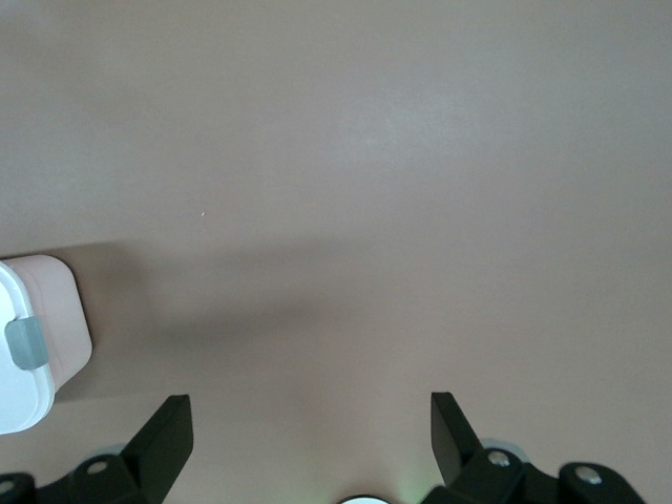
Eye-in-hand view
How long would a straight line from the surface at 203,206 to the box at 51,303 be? Roughly 24.5 cm
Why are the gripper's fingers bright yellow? The gripper's fingers aren't yellow; they are black.
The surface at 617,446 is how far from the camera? Roughly 67.7 cm
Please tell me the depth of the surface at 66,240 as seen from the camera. Roughly 63.3 cm
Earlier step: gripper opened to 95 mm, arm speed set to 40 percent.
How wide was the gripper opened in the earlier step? The gripper was opened to 95 mm.
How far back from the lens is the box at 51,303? Roughly 55.8 cm
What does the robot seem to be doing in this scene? The gripper is open above a mostly bare surface, perhaps about to reach for something, but the exact task isn't clear.
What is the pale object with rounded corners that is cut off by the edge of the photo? A lidded plastic container
